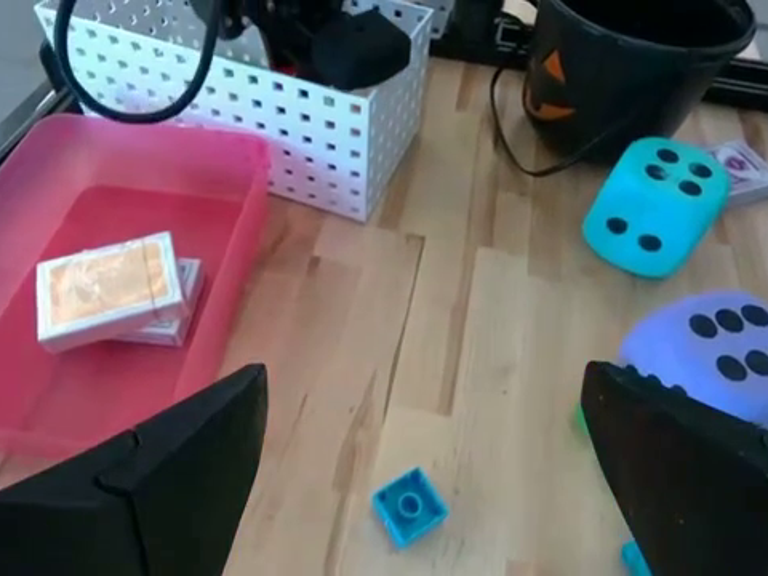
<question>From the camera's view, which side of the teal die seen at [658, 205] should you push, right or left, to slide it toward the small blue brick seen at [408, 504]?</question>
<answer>right</answer>
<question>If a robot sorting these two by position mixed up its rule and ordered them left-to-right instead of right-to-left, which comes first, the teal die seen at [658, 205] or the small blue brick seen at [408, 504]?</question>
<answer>the small blue brick</answer>
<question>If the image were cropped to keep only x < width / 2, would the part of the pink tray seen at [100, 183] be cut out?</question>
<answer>no</answer>
